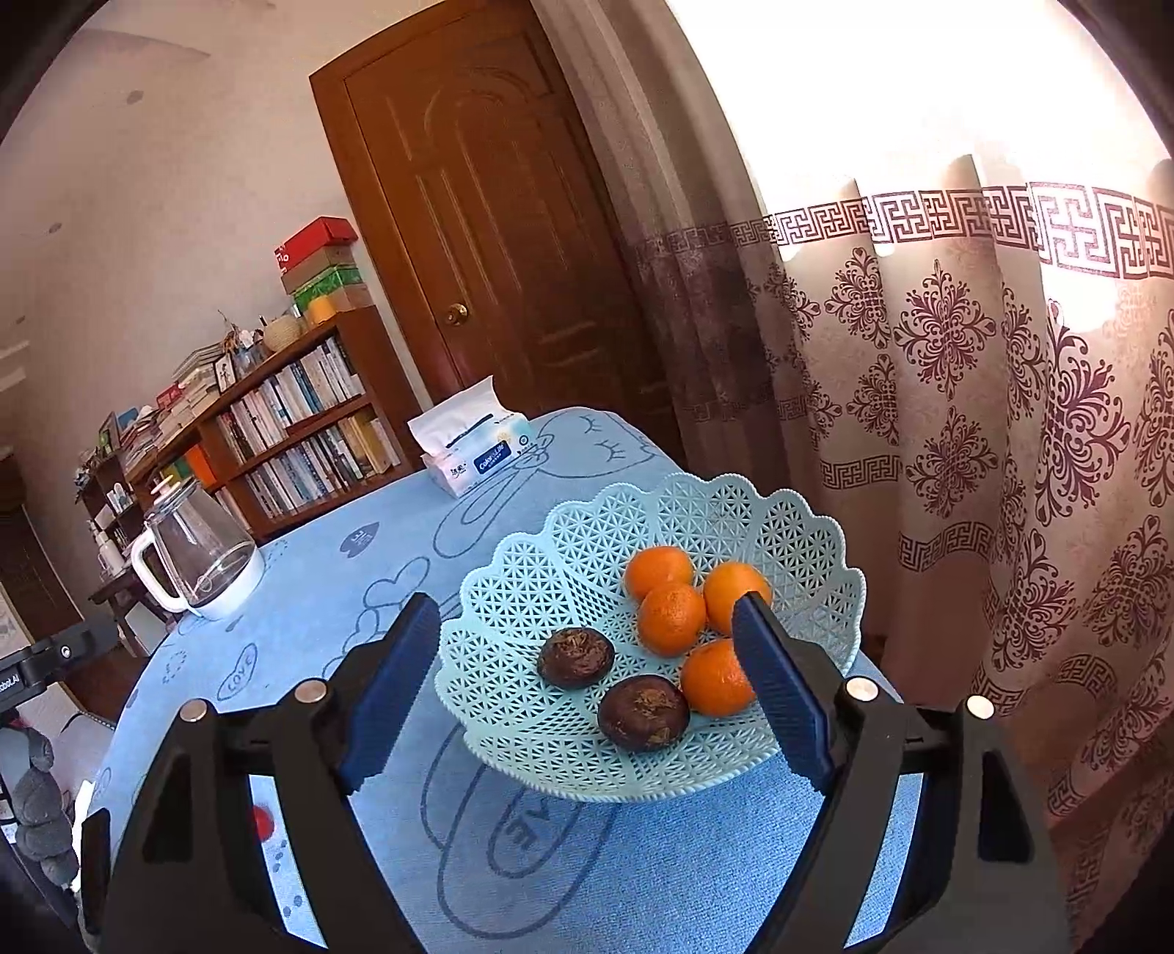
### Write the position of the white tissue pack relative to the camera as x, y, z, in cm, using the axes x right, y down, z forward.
-14.3, -5.6, 54.5

